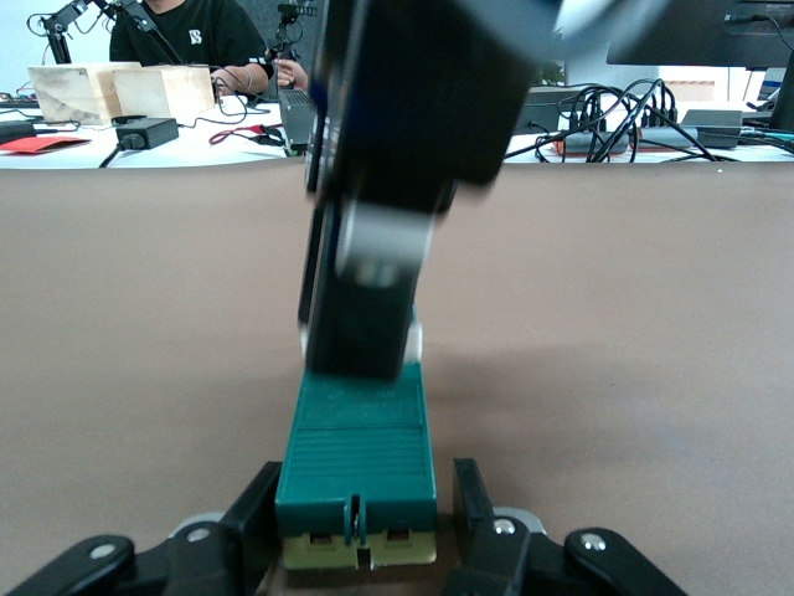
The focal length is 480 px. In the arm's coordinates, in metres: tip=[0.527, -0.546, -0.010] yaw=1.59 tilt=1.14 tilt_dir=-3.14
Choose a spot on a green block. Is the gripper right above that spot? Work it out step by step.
Green block: pixel (357, 453)
Spot straight below the gripper: (370, 485)
Error right in the picture ≈ -0.001 m
Error up in the picture ≈ -0.016 m, after correcting for the viewing angle (in raw pixels, the point is above the landing spot)
Picture right, in the arm's axes = (cos(yaw), sin(yaw)) = (cos(1.59), sin(1.59)) = (-0.019, 1.000)
Picture up, in the arm's axes = (-sin(yaw), cos(yaw)) = (-1.000, -0.019)
Move = error right * picture right + error up * picture up = -0.001 * (-0.019, 1.000) + (-0.016) * (-1.000, -0.019) = (0.016, -0.001) m
Target = tip + move = (0.527, -0.546) + (0.016, -0.001) = (0.543, -0.547) m
Distance to move = sqrt(0.016^2 + (-0.001)^2) = 0.016 m
Lined up (within 0.02 m)? 0.016 < 0.02, so yes
